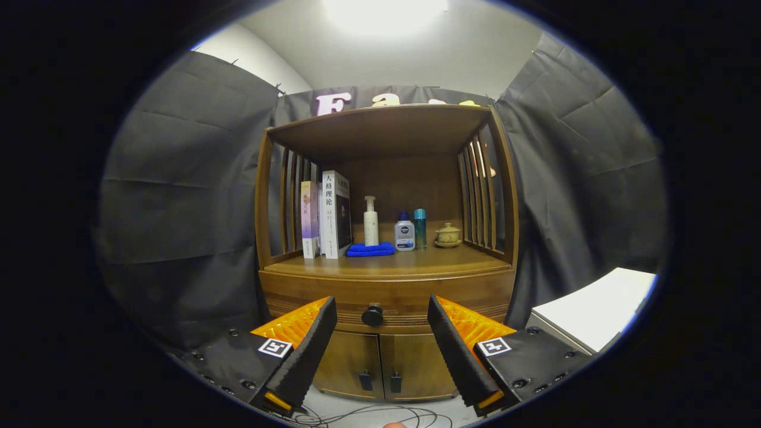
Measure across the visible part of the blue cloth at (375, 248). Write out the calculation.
Actual size ≈ 13.0 cm
Opposite edges: (347, 250), (394, 248)
Size in the image = √((394 − 347)² + (250 − 248)²) = 47 px
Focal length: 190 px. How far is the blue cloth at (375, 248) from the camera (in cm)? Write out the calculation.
Depth = focal length × actual size / size in the image = 190 × 13.0 / 47 = 52.6 cm
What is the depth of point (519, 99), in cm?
100.3
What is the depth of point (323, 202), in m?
0.501
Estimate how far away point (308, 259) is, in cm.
48.4
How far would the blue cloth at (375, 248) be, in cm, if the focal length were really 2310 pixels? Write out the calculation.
Depth = focal length × actual size / size in the image = 2310 × 13.0 / 47 = 638.9 cm
